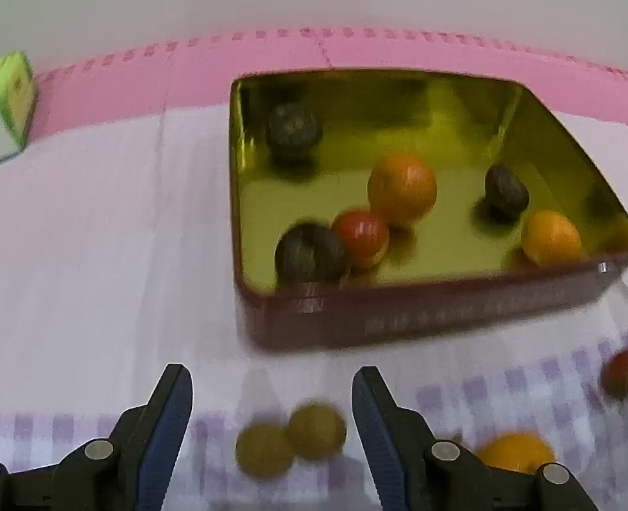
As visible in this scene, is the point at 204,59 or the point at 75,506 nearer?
the point at 75,506

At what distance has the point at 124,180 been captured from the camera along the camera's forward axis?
0.825 feet

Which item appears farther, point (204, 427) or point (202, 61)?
point (202, 61)

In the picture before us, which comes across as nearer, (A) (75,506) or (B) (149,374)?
(A) (75,506)

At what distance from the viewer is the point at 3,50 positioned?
32.5cm

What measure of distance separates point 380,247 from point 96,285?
160mm

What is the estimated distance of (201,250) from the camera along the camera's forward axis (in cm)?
21.8

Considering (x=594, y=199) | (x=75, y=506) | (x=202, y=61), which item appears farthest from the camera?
(x=202, y=61)

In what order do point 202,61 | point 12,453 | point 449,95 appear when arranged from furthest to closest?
1. point 202,61
2. point 449,95
3. point 12,453

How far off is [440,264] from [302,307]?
10.4cm

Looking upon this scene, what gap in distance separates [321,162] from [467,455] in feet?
0.731

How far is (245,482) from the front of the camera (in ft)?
0.480

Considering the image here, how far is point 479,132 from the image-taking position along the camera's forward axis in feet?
0.990

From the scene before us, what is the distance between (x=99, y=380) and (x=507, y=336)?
215mm

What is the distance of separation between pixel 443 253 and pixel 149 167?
0.206 m

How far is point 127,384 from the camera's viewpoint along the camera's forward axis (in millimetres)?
168

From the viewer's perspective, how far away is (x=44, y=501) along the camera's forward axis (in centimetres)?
5.4

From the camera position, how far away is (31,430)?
0.146 m

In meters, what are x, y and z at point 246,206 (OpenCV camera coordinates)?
(-0.041, -0.030, 0.239)

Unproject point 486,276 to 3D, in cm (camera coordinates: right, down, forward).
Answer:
(7.3, 0.8, 15.5)

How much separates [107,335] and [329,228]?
0.418ft

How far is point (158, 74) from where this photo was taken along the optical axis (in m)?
0.344

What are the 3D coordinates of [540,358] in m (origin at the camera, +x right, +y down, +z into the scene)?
(0.127, 0.054, 0.187)
